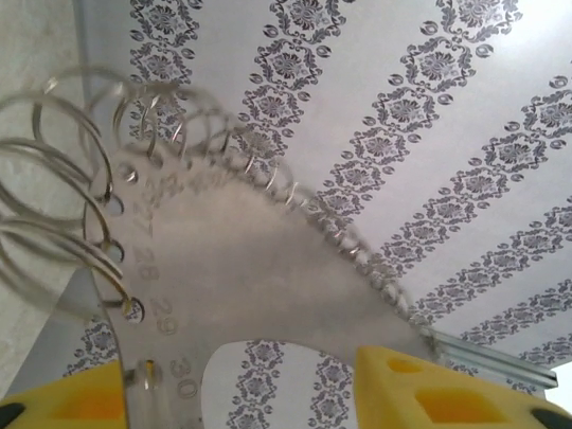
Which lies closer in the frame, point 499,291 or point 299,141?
point 299,141

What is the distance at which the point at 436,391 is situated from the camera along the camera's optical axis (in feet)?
0.238

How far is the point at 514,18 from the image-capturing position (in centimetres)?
36.0

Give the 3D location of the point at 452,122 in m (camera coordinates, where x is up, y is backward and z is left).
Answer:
(0.100, -0.455, -0.181)

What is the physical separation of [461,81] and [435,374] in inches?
15.87

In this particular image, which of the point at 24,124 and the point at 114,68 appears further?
the point at 114,68

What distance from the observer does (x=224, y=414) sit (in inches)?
26.75

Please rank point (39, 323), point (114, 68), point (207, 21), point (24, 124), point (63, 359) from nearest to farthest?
point (24, 124) < point (207, 21) < point (114, 68) < point (39, 323) < point (63, 359)

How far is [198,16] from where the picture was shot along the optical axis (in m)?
0.404

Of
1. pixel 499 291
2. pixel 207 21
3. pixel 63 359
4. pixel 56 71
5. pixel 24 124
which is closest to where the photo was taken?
pixel 24 124

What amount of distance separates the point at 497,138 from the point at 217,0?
32.6 centimetres

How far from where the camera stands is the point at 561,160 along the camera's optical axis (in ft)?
1.527

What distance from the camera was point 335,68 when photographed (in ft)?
1.403

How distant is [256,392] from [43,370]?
0.341 m

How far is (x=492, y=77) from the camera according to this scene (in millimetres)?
407

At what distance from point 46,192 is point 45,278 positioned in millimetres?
143

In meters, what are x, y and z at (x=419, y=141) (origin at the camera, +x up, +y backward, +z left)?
(0.084, -0.485, -0.154)

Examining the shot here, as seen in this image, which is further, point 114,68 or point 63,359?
point 63,359

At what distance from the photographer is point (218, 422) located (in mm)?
670

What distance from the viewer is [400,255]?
2.200ft

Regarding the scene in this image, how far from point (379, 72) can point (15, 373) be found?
0.582 metres

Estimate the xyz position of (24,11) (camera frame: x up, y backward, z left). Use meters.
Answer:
(0.153, -0.302, 0.196)

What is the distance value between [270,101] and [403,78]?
0.476 ft
